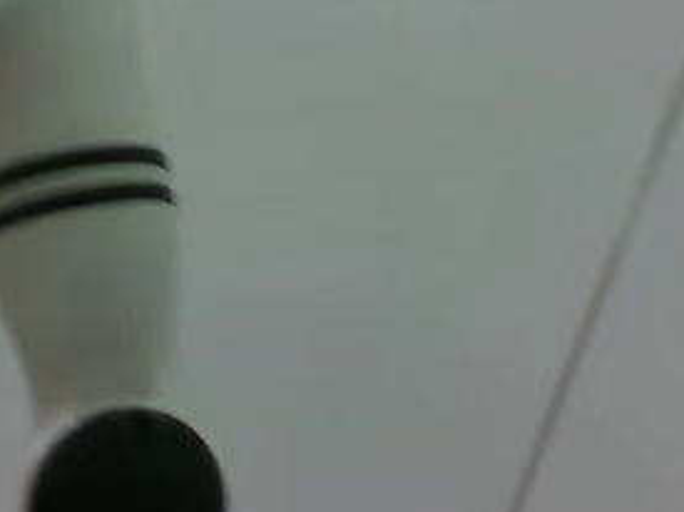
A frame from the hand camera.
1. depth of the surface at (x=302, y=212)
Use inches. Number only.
31
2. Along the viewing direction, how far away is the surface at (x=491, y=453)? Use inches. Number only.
31
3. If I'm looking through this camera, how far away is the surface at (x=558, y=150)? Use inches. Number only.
32
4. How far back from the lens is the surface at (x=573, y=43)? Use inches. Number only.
33
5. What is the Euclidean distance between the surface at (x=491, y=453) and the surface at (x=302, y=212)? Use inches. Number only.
6
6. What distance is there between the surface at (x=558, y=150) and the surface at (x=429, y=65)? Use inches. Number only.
3
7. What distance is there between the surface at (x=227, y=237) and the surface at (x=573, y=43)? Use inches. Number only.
9
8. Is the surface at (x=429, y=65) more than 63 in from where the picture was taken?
nope
